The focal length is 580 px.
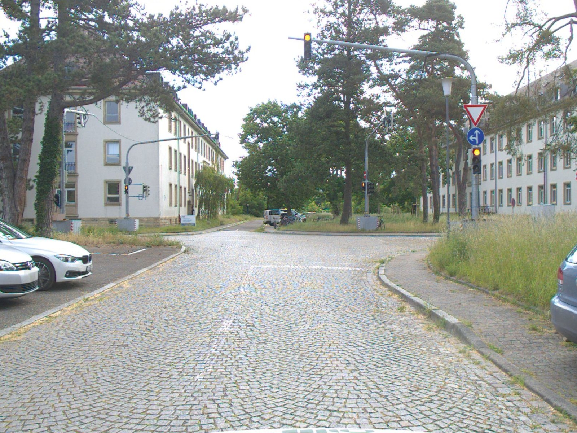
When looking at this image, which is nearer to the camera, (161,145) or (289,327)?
(289,327)

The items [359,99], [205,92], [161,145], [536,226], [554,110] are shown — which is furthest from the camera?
[161,145]

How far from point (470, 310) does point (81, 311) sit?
613 centimetres

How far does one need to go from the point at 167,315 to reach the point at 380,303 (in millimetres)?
3632

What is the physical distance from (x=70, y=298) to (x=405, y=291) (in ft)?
20.6

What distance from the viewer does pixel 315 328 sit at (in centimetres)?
772

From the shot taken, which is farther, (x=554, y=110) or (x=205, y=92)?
(x=205, y=92)

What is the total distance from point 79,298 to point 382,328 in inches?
243

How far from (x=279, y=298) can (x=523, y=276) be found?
4056mm

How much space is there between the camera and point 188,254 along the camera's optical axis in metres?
22.5

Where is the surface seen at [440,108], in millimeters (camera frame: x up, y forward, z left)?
(6774, 38163, -10028)

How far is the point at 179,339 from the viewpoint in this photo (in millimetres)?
7056

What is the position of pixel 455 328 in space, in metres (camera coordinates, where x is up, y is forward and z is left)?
(-1.42, 7.75, -2.23)

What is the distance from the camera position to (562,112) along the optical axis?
21.3 meters

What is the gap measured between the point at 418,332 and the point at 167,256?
14454 millimetres

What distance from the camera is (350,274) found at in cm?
1491

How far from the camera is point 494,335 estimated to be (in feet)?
23.5

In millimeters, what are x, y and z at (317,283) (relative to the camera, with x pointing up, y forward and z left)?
(-1386, 12669, -621)

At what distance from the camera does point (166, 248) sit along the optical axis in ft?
78.6

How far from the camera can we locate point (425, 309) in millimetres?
9004

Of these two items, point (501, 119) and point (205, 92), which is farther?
point (205, 92)

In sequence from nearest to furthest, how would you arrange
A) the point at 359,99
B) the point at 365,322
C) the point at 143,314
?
the point at 365,322
the point at 143,314
the point at 359,99

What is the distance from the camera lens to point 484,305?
889 centimetres
